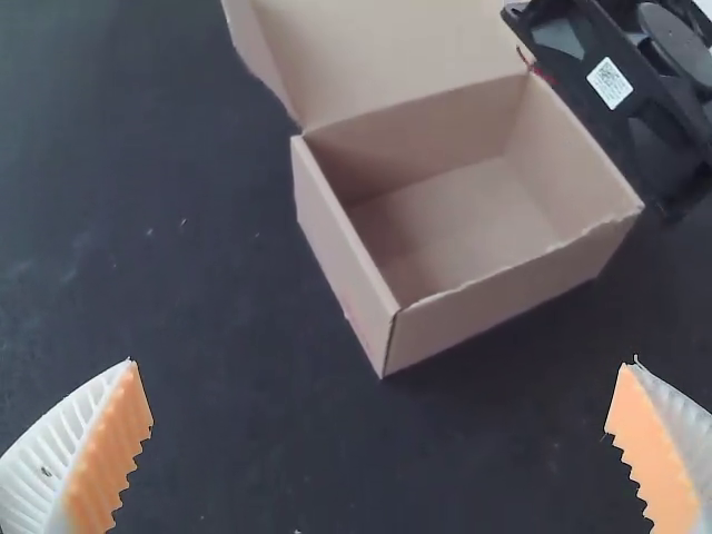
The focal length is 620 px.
The box @ (445, 233) further away than the point at (245, 387)?

yes

I'd like the distance from the camera to the point at (352, 121). Reply in plain English.

That's 13.8 inches.

I'd like the distance from the camera to the point at (670, 273). Reply in plain English.

16.9 inches.

Can you measure the box @ (445, 233) to the point at (352, 121)? Reply in plain English.

About 4.4 inches.

Find the depth of the point at (582, 488). Reply in plain English.

13.5 inches from the camera.

Can you tell how far the point at (46, 175) is from the camera? Reply in plain English.

I'd say 17.0 inches.

From where this photo was taken, how far away is the point at (393, 167)? Reply in plain English.

16.2 inches.

Let me know the depth of the point at (223, 17). Reply in plain English.

Estimated at 21.3 inches.

